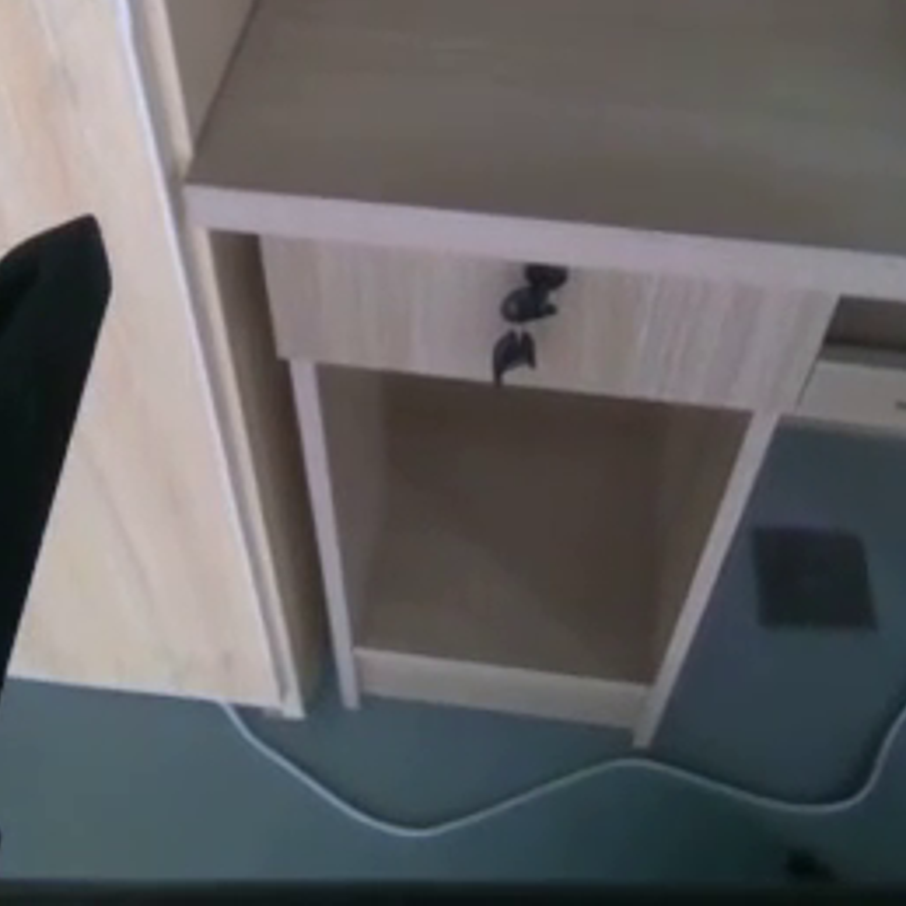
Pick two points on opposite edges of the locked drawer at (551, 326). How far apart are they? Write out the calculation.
Real size ~ 27.3 cm
Opposite edges: (272, 298), (815, 353)
Apparent size = sqrt((815 - 272)**2 + (353 - 298)**2) = 546 px
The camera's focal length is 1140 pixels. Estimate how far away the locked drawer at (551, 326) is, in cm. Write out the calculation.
Depth = focal length * real size / apparent size = 1140 * 27.3 / 546 = 57.0 cm
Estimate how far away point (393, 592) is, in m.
0.957
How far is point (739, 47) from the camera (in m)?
0.581
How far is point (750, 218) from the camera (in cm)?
50.5
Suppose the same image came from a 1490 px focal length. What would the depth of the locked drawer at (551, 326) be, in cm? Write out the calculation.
Depth = focal length * real size / apparent size = 1490 * 27.3 / 546 = 74.5 cm
